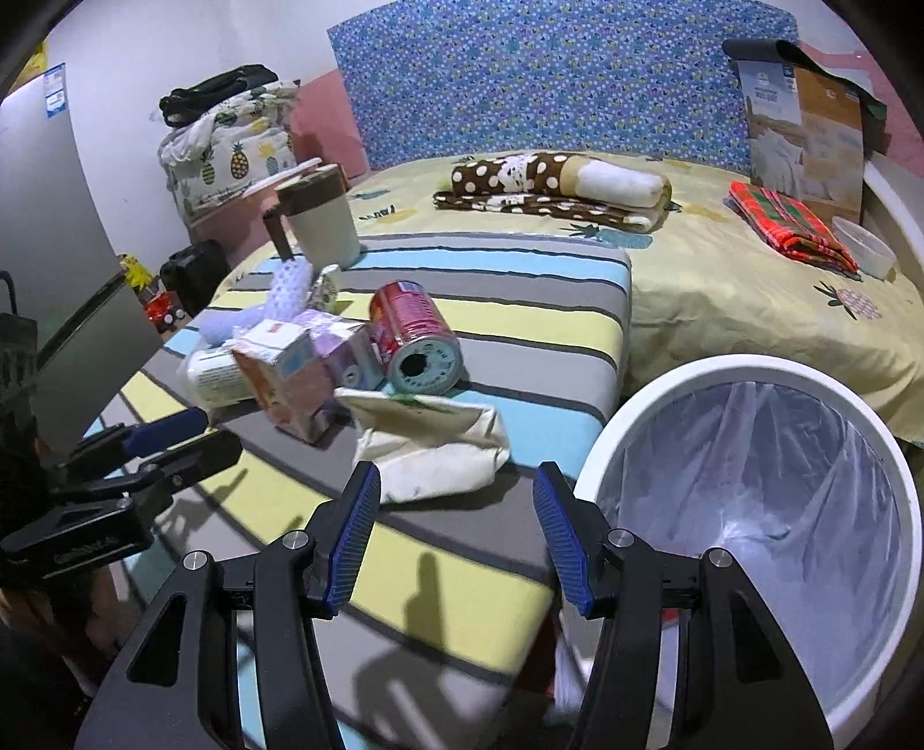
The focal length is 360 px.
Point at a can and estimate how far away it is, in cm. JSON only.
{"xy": [413, 335], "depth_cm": 20.6}
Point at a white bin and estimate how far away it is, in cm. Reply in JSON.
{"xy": [751, 370], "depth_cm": 17.3}
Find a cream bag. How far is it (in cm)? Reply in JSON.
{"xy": [428, 445], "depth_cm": 18.4}
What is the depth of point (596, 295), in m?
0.282
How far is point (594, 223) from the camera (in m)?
0.587
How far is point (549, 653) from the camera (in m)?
0.125
